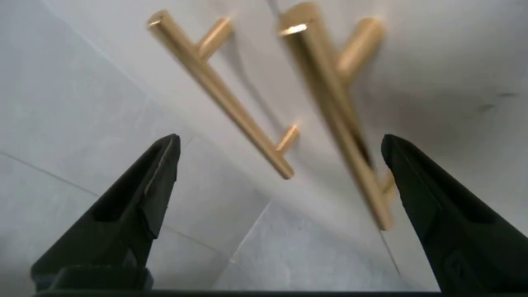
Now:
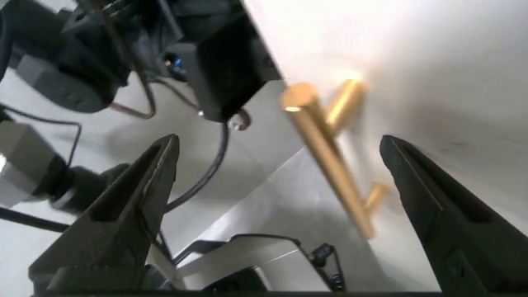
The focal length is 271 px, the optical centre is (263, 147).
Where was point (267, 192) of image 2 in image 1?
[233, 277]
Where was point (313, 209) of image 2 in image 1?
[287, 288]
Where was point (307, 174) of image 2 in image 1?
[272, 246]
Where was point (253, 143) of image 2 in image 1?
[204, 231]
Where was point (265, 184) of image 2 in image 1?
[229, 268]
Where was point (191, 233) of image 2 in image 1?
out of view
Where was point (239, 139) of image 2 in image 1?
[186, 231]
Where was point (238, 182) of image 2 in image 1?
[196, 277]
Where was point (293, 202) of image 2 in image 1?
[263, 283]
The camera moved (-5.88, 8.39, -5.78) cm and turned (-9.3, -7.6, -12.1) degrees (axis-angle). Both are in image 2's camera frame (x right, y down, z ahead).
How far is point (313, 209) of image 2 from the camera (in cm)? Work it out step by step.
Same point in image 1: (287, 288)
Lens distortion: small
Corrected for the turn = (287, 288) rotated by (9.3, 7.6, 12.1) degrees = (296, 243)
Shift in y = 243 − 209 = 34 px
Pixels from centre = 243 − 147 = 96 px
Depth = (focal length × move down − pixels from centre × move ahead) / shift = (271 × 8.39 − 96 × (-5.78)) / 34 = (2273.69 − (-554.88)) / 34 = 2828.57 / 34 = 83.2 cm
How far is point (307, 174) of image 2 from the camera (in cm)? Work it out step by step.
Same point in image 1: (272, 246)
Lens distortion: small
Corrected for the turn = (272, 246) rotated by (9.3, 7.6, 12.1) degrees = (291, 203)
Shift in y = 203 − 174 = 29 px
Pixels from centre = 203 − 147 = 56 px
Depth = (focal length × move down − pixels from centre × move ahead) / shift = (271 × 8.39 − 56 × (-5.78)) / 29 = (2273.69 − (-323.68)) / 29 = 2597.37 / 29 = 89.6 cm
